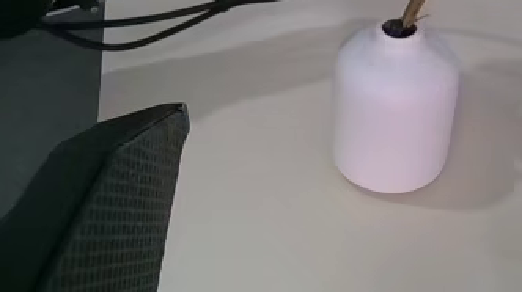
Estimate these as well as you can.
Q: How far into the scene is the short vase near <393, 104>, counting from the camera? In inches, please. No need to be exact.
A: roughly 14 in
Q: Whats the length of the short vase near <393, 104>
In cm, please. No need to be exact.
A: roughly 11 cm
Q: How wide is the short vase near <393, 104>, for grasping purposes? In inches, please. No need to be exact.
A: roughly 3 in
